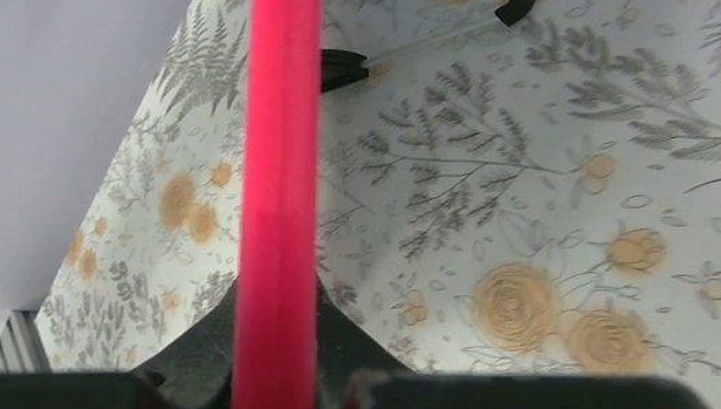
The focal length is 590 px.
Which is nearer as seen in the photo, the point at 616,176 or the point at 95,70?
the point at 616,176

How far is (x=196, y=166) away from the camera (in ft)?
1.467

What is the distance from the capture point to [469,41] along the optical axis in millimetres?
320

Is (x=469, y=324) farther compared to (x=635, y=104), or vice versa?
(x=469, y=324)

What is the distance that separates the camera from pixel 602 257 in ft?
0.859

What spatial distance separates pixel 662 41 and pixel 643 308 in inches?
4.36

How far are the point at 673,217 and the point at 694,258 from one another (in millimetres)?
17

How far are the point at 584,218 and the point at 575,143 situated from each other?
0.034 metres

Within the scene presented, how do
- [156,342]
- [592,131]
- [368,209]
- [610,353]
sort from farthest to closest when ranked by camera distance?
[156,342], [368,209], [592,131], [610,353]

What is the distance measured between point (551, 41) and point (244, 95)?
0.220 m

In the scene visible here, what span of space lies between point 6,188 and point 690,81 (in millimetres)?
547

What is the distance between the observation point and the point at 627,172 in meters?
0.263

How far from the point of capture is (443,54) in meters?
0.329

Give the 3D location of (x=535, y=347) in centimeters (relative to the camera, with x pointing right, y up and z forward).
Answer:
(7.5, -6.2, 27.1)

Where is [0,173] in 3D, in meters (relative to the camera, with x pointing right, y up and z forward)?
(-0.340, 0.029, 0.518)

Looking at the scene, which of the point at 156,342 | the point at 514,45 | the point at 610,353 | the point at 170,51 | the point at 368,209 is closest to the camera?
the point at 610,353

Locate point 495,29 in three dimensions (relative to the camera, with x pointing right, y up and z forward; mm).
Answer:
(67, 89, 312)

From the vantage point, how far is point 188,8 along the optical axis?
0.545 meters

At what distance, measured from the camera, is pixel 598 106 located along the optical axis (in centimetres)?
27.5

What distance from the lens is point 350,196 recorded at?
349 mm

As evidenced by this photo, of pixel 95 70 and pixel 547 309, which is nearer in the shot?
pixel 547 309

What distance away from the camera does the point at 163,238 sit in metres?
0.455

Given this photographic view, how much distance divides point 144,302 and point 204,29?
0.228m
